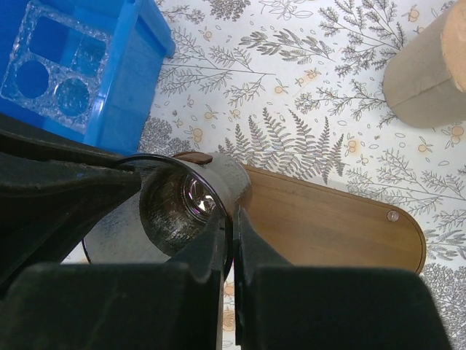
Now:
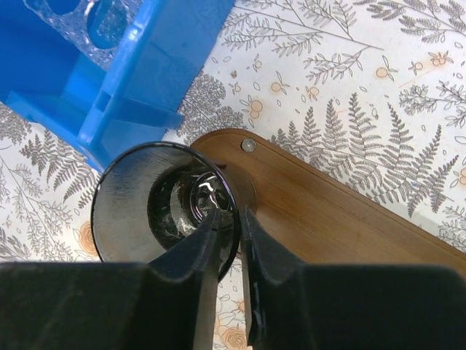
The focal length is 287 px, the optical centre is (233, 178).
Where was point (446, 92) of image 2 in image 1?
[323, 93]
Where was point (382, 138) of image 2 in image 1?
[292, 134]
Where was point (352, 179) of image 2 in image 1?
[280, 167]
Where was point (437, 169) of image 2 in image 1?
[333, 146]
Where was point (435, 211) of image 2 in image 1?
[341, 175]
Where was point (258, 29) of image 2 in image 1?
[184, 77]
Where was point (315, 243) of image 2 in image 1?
[265, 220]
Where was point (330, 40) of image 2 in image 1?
[237, 75]
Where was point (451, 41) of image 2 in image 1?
[316, 61]
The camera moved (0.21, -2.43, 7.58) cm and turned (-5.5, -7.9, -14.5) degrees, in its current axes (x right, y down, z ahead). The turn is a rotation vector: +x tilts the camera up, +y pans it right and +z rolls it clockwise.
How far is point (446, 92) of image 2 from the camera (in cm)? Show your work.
Same point in image 1: (323, 93)
Lens distortion: small
With the camera's turn undone = (323, 93) rotated by (5.5, 7.9, 14.5) degrees = (396, 89)
Disparity in x = 396 - 446 = -50 px
Pixels from centre = 396 - 233 = 163 px
Depth = (focal length × move right - pixels from centre × move ahead) / disparity = (287 × 0.21 - 163 × 7.58) / (-50) = (60.27 - 1235.54) / (-50) = -1175.27 / (-50) = 23.5 cm
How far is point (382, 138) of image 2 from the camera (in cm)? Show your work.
Same point in image 1: (292, 134)
Lens distortion: small
With the camera's turn undone = (292, 134) rotated by (5.5, 7.9, 14.5) degrees = (349, 126)
Disparity in x = 349 - 382 = -33 px
Pixels from centre = 349 - 233 = 116 px
Depth = (focal length × move right - pixels from centre × move ahead) / disparity = (287 × 0.21 - 116 × 7.58) / (-33) = (60.27 - 879.28) / (-33) = -819.01 / (-33) = 24.8 cm
